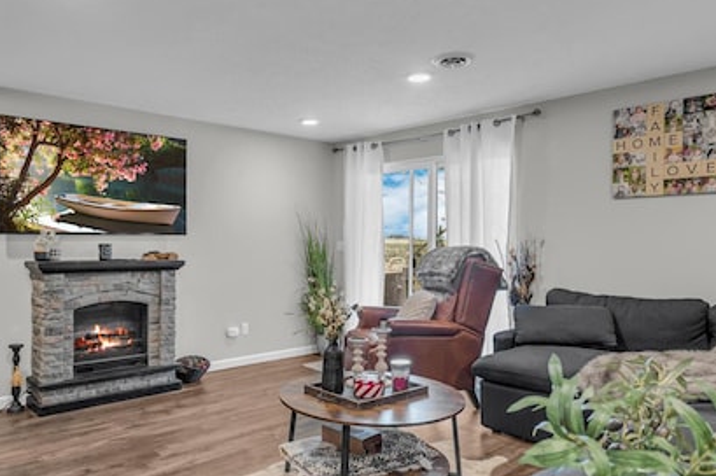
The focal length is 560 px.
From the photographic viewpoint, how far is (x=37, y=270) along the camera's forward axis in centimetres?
407

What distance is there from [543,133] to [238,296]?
10.7 feet

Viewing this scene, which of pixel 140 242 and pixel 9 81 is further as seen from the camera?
pixel 140 242

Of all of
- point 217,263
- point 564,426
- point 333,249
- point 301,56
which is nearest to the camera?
point 564,426

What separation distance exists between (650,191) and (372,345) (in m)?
2.36

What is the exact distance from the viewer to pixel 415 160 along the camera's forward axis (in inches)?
234

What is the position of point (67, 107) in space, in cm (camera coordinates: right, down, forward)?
(-241, -108, 447)

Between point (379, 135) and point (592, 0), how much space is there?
11.4ft

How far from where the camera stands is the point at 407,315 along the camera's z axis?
189 inches

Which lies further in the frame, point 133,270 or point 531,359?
point 133,270

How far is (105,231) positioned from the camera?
467 cm

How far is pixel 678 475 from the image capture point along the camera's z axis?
2.69 ft

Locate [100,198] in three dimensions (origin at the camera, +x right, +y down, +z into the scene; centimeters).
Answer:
(-221, -33, 461)

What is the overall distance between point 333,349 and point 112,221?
111 inches

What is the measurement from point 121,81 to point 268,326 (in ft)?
9.77

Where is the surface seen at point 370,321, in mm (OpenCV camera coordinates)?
(93, 734, 4896)

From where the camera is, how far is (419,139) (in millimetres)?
5882

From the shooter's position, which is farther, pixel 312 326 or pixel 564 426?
pixel 312 326

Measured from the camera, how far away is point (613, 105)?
14.8ft

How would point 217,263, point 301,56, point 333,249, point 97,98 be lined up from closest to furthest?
point 301,56
point 97,98
point 217,263
point 333,249

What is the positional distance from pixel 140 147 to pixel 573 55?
11.5 feet

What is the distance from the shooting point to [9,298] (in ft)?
13.5

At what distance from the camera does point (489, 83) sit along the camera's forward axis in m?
4.26
